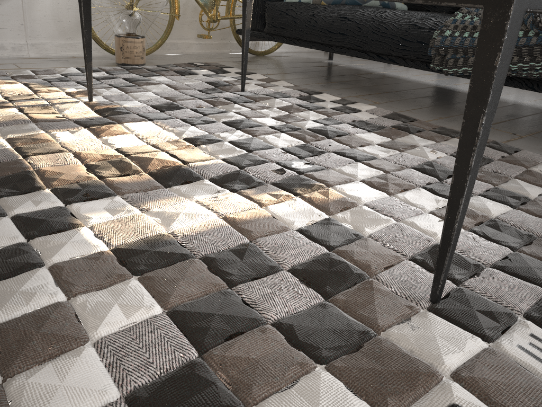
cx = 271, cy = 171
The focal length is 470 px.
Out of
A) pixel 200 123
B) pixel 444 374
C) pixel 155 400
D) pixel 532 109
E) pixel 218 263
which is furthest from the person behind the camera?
pixel 532 109

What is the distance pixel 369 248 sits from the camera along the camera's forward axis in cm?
85

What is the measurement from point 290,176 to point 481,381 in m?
0.69

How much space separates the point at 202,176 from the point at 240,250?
1.20ft

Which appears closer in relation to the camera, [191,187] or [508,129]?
[191,187]

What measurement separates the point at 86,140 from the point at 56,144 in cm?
8

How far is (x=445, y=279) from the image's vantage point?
0.70 m

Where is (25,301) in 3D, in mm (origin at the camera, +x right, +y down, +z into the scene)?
(-334, 177, 637)

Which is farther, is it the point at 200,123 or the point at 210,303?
the point at 200,123

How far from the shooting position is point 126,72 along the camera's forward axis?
7.69ft

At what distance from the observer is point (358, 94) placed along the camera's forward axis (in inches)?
93.6

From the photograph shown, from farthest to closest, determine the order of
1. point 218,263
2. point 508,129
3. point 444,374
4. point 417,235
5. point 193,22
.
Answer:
point 193,22 → point 508,129 → point 417,235 → point 218,263 → point 444,374

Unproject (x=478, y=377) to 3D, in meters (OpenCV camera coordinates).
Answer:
(0.25, 0.25, 0.56)

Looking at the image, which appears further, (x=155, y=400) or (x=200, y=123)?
(x=200, y=123)

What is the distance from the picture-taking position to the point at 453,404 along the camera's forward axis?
0.52 meters

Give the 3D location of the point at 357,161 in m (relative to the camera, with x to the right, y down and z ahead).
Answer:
(0.25, -0.03, 1.34)

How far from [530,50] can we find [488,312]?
4.24 feet

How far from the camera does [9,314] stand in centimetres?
61

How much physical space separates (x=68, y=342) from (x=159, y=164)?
64cm

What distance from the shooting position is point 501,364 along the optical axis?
587 mm

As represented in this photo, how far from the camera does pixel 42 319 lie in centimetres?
61

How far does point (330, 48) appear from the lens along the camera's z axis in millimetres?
2420

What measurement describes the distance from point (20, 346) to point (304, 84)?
83.9 inches
